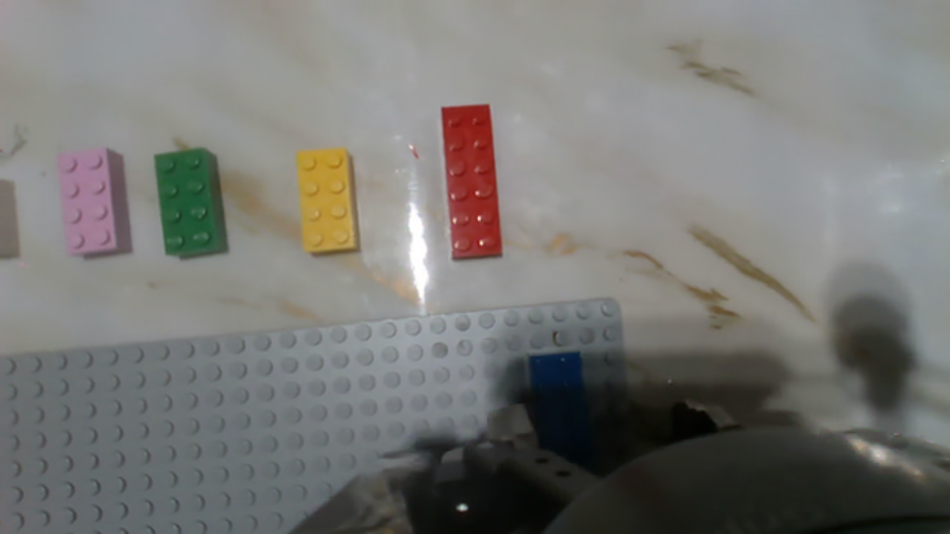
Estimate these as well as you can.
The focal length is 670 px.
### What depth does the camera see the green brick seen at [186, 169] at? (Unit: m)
0.212m

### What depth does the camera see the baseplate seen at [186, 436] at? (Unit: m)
0.214m

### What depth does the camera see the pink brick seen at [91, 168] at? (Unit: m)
0.211m

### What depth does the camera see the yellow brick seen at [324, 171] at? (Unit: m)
0.213m

